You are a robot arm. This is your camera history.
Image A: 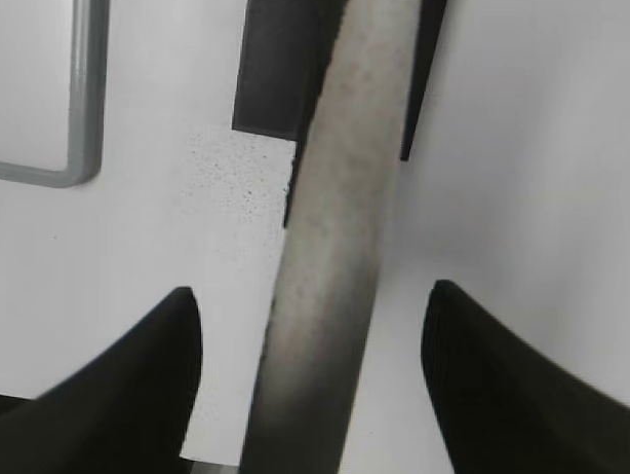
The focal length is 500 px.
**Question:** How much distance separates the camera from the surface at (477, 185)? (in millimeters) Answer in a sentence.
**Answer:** From the viewpoint of this photo, the surface at (477, 185) is 226 millimetres away.

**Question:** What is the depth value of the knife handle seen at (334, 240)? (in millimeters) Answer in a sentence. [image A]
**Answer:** From where the picture was taken, the knife handle seen at (334, 240) is about 81 millimetres away.

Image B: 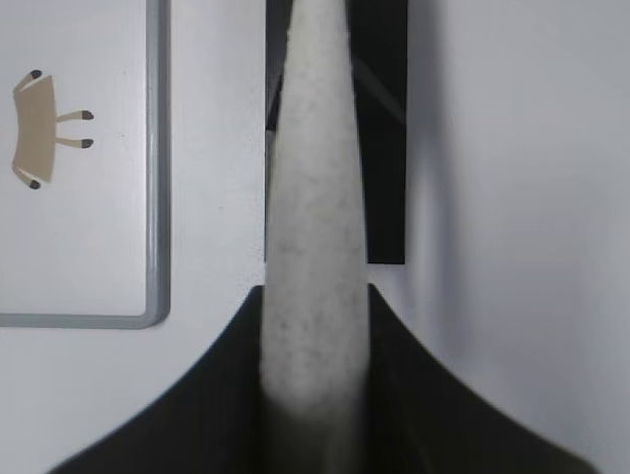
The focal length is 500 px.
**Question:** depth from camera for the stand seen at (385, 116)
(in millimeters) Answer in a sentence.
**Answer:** The z-distance from the camera to the stand seen at (385, 116) is 235 millimetres.

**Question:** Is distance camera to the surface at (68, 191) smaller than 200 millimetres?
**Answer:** Nope

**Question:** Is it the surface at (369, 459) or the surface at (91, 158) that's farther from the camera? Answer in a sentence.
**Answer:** Comparing the surface at (369, 459) with the surface at (91, 158), the object at greater depth is the surface at (91, 158).

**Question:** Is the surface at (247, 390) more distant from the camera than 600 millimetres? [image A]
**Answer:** Nope

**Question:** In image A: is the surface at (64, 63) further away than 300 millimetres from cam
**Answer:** Nope

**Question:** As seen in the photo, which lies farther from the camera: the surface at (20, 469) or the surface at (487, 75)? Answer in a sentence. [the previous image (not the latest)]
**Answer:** Of the two, the surface at (20, 469) and the surface at (487, 75), the farther is the surface at (487, 75).

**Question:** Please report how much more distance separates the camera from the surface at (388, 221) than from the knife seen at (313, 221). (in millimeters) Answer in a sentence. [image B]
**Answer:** The extra depth of the surface at (388, 221) over the knife seen at (313, 221) is 187 millimetres.

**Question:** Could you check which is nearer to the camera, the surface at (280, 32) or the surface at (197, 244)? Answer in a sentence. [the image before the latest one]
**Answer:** Measured from the camera, the closer of the surface at (280, 32) and the surface at (197, 244) is the surface at (280, 32).

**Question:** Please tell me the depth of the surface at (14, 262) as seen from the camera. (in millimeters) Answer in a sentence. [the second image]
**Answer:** Measured from the camera, the surface at (14, 262) is 291 millimetres away.

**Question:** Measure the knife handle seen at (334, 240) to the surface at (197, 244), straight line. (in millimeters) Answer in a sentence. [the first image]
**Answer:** The distance of the knife handle seen at (334, 240) from the surface at (197, 244) is about 165 millimetres.

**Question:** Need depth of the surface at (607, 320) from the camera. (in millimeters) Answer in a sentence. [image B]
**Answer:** The camera is separated from the surface at (607, 320) by 269 millimetres.

